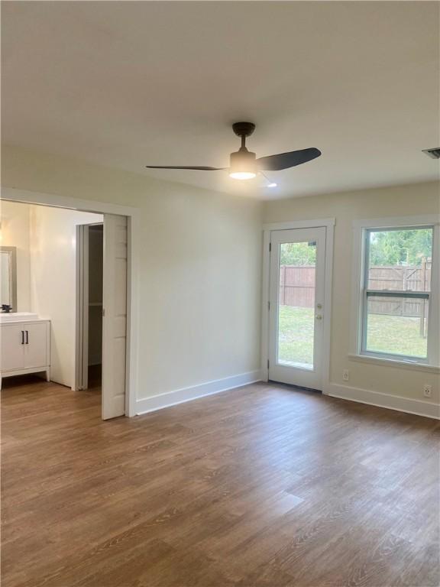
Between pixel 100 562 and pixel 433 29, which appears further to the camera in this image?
pixel 100 562

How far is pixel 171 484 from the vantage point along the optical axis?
2.88m

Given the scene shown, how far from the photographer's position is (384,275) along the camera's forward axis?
4711mm

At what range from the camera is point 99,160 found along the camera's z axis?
12.2 ft

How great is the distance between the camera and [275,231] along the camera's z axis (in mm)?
5559

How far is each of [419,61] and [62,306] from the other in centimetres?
464

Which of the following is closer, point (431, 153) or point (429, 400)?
point (431, 153)

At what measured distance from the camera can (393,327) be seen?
4672mm

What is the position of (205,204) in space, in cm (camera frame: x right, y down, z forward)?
(-17, -105, 490)

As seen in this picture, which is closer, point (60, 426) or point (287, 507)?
point (287, 507)

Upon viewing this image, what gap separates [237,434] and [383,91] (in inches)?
115

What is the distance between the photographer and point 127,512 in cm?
255

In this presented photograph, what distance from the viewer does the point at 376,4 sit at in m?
1.54

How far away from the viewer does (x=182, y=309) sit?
4.71 meters

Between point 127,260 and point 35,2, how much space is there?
9.00ft

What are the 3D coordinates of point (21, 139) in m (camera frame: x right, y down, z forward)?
(-1.52, -1.18, 3.18)

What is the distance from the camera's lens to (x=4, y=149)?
331cm

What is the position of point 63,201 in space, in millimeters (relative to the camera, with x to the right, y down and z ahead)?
(-1383, -811, 3664)

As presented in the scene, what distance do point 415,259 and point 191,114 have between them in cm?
307

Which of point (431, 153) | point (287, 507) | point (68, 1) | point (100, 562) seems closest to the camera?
point (68, 1)

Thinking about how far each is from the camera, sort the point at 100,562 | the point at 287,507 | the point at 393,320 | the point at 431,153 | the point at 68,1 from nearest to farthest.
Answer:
the point at 68,1
the point at 100,562
the point at 287,507
the point at 431,153
the point at 393,320

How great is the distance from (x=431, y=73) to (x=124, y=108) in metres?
1.70

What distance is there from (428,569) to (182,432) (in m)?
2.23
